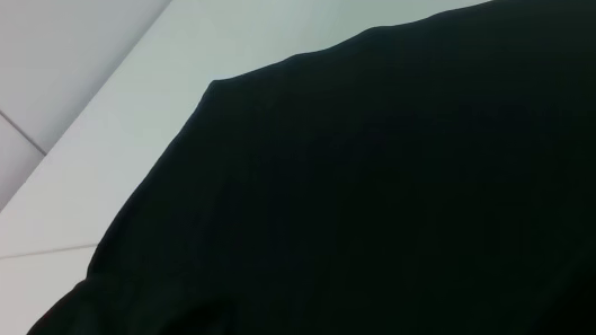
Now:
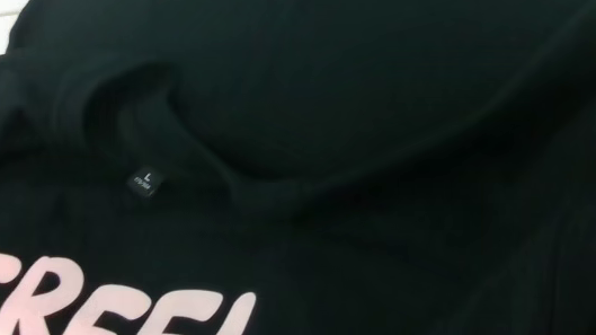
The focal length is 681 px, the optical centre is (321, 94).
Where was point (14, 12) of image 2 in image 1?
[92, 245]
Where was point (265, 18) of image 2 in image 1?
[311, 255]
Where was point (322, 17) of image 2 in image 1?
[361, 254]
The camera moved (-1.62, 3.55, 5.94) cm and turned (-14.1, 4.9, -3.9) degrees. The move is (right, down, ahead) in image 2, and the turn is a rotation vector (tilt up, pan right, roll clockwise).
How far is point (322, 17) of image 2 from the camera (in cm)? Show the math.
In image 1: (361, 254)
Lens distortion: small
Without the rotation = (361, 254) rotated by (14.1, -4.9, 3.9) degrees = (297, 84)
Disparity in y = 84 - 17 = 67 px
Pixels from centre = 84 - 94 = -10 px
Depth = (focal length * move down - pixels from centre * move ahead) / disparity = (681 * 3.55 - (-10) * 5.94) / 67 = (2417.55 - (-59.4)) / 67 = 2476.95 / 67 = 37.0 cm
